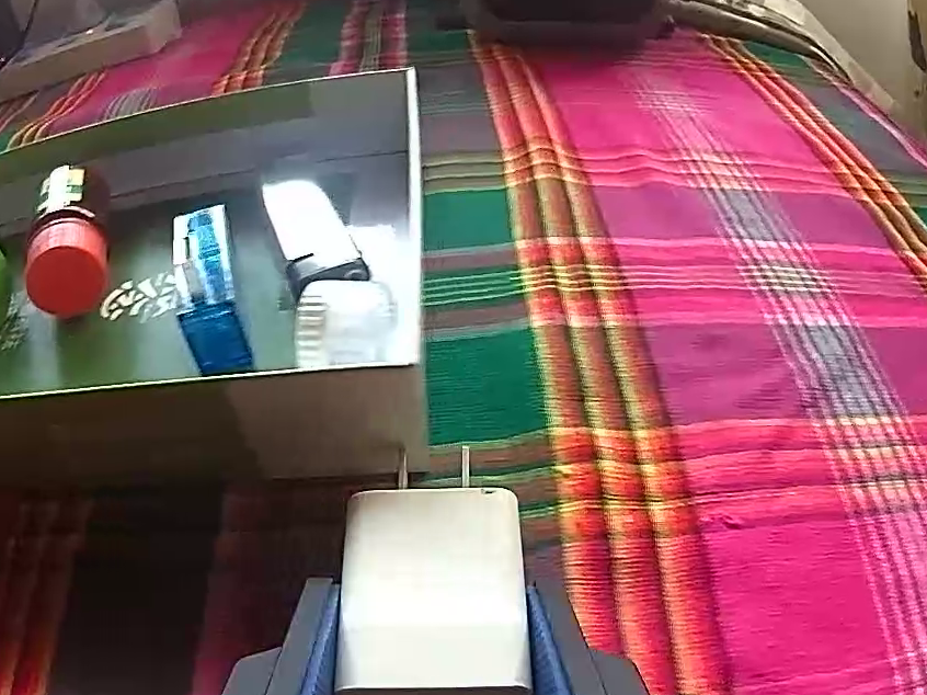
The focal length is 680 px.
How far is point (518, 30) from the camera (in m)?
0.314
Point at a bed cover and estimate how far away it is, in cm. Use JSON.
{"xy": [816, 458], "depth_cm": 14.3}
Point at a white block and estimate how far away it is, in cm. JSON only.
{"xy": [433, 592], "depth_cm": 11.1}
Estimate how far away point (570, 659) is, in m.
0.093
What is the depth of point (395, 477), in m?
0.150
